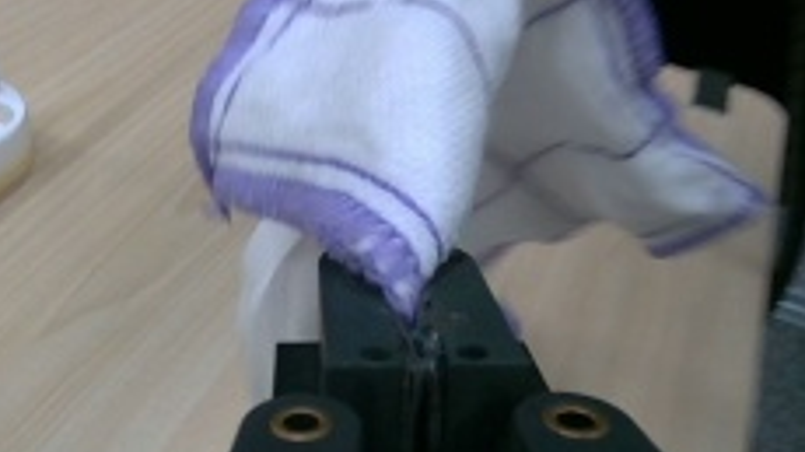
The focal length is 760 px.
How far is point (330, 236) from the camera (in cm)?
11.0
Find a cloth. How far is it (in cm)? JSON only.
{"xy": [435, 113], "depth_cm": 13.1}
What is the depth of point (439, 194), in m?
0.11
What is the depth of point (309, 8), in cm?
15.1
